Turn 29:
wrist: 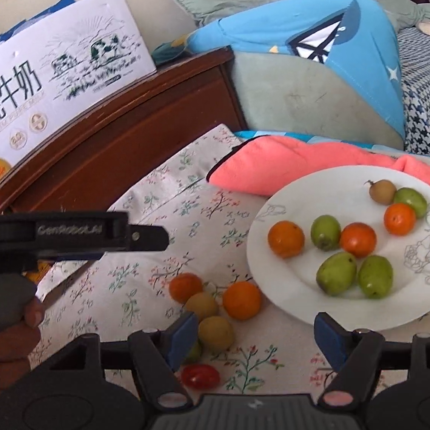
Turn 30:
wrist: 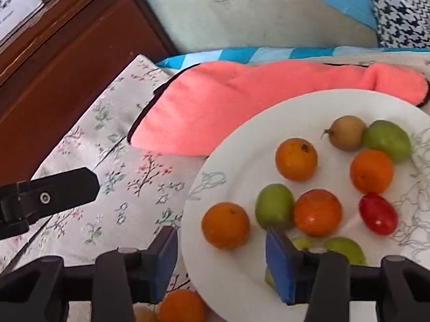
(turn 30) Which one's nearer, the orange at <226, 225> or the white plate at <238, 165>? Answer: the orange
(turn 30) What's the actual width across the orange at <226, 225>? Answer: about 33 mm
